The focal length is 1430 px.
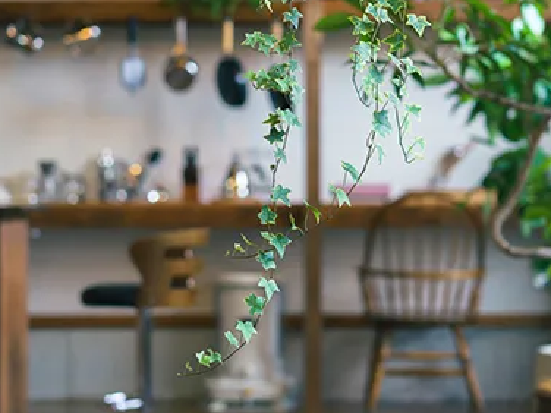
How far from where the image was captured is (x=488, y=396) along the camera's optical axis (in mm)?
7061

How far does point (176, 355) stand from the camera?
7118 millimetres

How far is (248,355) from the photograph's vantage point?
671cm

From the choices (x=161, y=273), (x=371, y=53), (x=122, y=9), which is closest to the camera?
(x=371, y=53)

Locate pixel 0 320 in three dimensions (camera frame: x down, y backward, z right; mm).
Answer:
(408, -5173, -987)

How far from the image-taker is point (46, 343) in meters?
7.13

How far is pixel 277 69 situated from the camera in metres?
2.17

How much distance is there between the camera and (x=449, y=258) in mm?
6882

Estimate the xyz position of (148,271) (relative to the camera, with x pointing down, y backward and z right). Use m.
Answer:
(0.24, -5.24, -0.46)

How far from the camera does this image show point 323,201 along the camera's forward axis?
7.04 m

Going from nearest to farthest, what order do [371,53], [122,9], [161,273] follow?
[371,53] → [161,273] → [122,9]

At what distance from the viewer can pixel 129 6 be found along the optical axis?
676cm

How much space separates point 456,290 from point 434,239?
11.2 inches

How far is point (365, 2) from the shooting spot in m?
2.26

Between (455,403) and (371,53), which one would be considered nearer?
(371,53)

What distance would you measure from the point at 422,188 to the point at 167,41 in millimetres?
1477

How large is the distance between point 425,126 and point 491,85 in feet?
8.87

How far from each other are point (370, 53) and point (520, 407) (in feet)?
15.9

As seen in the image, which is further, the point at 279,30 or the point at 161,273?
the point at 279,30

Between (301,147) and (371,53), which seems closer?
(371,53)

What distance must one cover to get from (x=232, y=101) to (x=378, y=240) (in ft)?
3.24

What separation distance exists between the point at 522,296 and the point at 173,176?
6.02ft

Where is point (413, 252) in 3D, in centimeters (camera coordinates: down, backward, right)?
(22, -690, 67)
